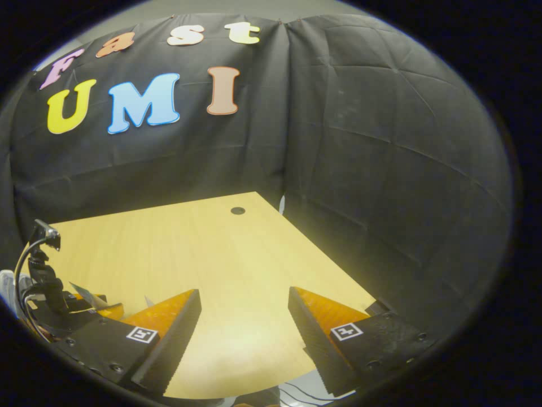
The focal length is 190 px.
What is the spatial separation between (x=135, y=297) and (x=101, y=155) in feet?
2.182

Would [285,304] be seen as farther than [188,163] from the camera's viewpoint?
No

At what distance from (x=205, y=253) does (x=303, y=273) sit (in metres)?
0.260

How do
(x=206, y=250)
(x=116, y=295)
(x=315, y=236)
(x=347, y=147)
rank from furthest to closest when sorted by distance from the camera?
(x=315, y=236) > (x=347, y=147) > (x=206, y=250) > (x=116, y=295)

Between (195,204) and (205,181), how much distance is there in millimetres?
181

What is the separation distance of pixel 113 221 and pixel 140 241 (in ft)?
0.646

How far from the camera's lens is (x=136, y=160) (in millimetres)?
608

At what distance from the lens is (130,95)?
474mm

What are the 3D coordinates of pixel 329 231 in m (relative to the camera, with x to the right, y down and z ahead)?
(0.287, 0.144, 0.862)

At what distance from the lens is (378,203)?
648 mm

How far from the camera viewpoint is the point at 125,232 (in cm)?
44.5

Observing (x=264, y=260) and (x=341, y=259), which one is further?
(x=341, y=259)

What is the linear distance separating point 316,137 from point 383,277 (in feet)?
2.516

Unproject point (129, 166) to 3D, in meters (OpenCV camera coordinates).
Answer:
(-0.573, -0.196, 0.598)

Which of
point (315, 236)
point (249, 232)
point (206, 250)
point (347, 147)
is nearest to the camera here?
point (206, 250)

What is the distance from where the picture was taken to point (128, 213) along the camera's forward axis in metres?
0.543

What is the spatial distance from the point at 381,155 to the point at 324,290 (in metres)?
0.561

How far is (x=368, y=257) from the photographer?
0.703 metres

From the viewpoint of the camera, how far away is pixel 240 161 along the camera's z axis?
890 millimetres

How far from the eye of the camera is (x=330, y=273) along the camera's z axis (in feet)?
1.460

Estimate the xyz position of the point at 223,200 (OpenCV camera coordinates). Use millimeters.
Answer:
(-192, -14, 749)

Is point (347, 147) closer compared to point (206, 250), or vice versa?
point (206, 250)

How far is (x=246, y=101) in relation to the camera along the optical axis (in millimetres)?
780
